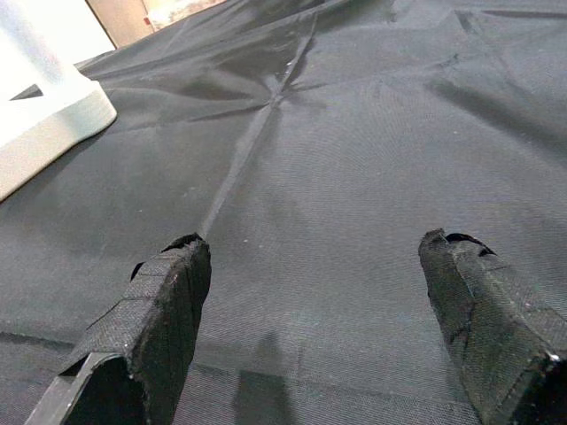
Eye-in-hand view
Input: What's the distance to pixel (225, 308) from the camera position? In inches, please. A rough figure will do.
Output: 6
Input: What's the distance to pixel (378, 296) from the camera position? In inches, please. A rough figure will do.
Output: 6
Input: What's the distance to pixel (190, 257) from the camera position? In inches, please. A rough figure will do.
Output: 4
